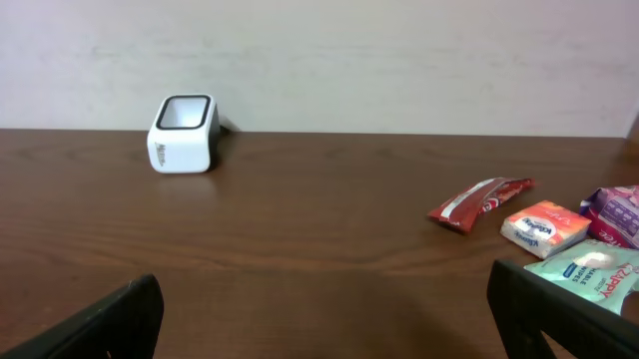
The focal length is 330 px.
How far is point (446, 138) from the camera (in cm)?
59.7
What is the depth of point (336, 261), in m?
0.334
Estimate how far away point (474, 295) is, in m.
0.296
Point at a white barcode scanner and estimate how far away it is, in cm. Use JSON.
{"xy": [183, 136], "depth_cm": 45.6}
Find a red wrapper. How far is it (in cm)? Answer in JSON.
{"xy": [482, 197], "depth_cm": 38.3}
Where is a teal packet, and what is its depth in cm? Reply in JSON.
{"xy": [593, 269], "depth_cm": 27.4}
